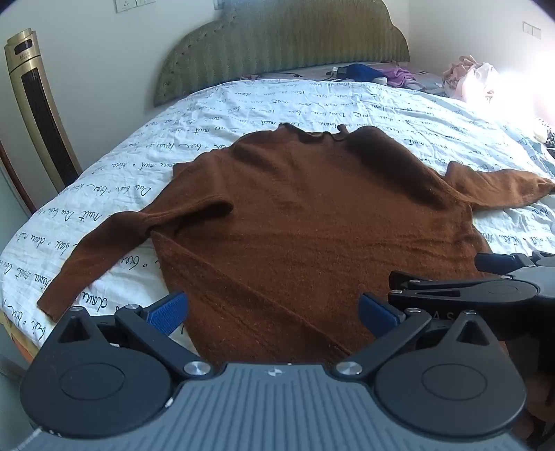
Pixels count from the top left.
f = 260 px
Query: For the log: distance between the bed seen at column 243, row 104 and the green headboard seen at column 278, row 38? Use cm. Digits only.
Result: 81.1
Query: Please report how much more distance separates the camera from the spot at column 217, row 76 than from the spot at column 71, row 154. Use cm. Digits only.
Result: 32.1
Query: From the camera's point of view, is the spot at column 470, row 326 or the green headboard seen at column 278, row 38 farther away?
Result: green headboard seen at column 278, row 38
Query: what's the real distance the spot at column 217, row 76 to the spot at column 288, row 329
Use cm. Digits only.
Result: 117.1
